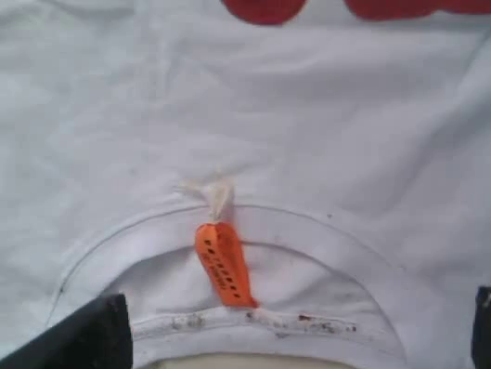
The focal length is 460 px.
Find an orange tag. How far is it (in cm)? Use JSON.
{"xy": [217, 243], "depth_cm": 20.2}
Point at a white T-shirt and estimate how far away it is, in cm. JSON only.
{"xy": [407, 160], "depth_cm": 19.8}
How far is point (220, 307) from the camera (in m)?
0.229
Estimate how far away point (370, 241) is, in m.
0.209
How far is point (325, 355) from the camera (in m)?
0.231
